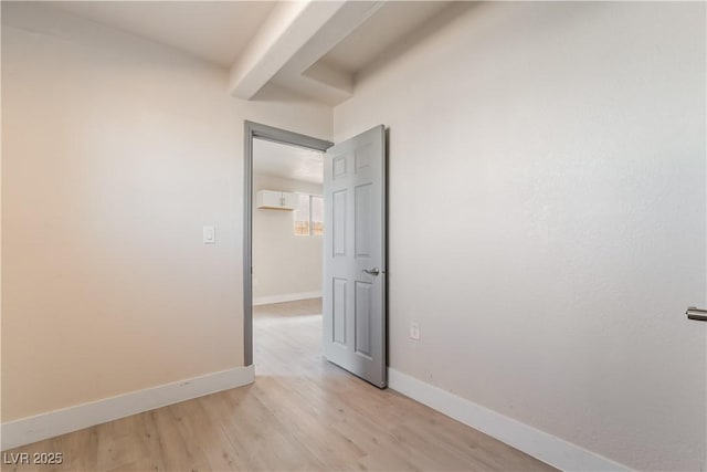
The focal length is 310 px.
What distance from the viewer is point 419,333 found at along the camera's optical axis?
2232 millimetres

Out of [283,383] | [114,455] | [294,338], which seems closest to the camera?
[114,455]

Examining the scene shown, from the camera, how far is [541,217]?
1.62 meters

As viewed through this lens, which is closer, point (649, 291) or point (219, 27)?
point (649, 291)

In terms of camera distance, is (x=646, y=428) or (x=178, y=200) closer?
(x=646, y=428)

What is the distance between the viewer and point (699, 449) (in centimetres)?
119

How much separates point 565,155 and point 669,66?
18.1 inches

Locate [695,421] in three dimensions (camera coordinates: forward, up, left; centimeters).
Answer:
(120, -71, -130)

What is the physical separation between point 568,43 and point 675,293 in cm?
122

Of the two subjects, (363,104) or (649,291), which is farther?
(363,104)

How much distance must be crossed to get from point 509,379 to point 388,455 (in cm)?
78

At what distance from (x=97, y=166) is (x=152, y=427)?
165 centimetres

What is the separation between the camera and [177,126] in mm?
2266

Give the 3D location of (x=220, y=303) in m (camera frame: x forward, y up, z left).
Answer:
(2.43, -0.52, 1.03)

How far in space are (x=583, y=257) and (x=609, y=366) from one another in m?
0.49

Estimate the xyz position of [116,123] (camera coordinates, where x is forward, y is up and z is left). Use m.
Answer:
(2.04, 0.73, 1.54)

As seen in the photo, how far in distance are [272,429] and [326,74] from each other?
8.69ft

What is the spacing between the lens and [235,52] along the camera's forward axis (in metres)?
2.30

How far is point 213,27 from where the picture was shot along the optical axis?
2045 millimetres

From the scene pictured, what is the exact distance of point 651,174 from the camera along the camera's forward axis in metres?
1.30

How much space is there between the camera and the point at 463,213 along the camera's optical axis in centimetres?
196

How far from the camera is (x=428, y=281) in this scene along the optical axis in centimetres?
217

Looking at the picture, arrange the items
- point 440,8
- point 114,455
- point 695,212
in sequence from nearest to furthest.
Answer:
point 695,212 → point 114,455 → point 440,8
